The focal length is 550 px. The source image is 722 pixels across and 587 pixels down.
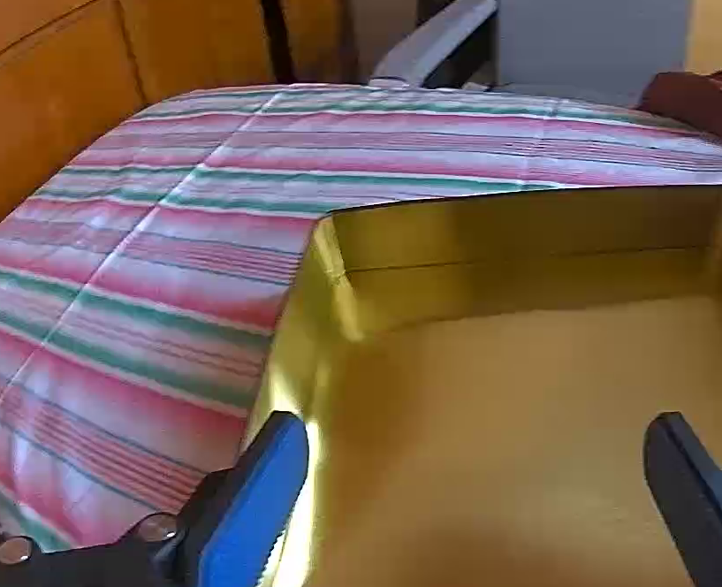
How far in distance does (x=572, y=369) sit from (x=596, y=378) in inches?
0.59

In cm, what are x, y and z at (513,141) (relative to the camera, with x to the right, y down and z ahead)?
(13.5, -13.7, 46.3)

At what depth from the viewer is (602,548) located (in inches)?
8.08

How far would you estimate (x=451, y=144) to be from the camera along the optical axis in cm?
47.9

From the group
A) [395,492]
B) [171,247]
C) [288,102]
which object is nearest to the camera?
[395,492]

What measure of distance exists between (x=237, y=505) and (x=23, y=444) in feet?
1.050

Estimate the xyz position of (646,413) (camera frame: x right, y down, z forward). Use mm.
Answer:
(144, 64, 247)

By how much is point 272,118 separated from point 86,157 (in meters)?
0.270

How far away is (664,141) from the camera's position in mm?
423

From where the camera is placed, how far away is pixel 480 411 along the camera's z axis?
0.273 m

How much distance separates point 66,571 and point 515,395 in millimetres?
241

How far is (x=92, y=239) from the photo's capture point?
0.482m

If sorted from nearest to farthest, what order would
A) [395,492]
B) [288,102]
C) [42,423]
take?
[395,492]
[42,423]
[288,102]

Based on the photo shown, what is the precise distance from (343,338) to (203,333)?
0.101 metres

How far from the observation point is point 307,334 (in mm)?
307

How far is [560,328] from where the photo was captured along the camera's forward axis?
0.985 feet

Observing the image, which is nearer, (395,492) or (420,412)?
(395,492)

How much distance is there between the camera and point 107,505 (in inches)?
10.70

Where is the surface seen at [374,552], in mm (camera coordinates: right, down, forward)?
(2, 119, 230)

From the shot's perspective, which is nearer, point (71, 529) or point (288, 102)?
point (71, 529)

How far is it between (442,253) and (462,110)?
23.7cm

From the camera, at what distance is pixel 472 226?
13.39 inches

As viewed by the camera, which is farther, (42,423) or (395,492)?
(42,423)
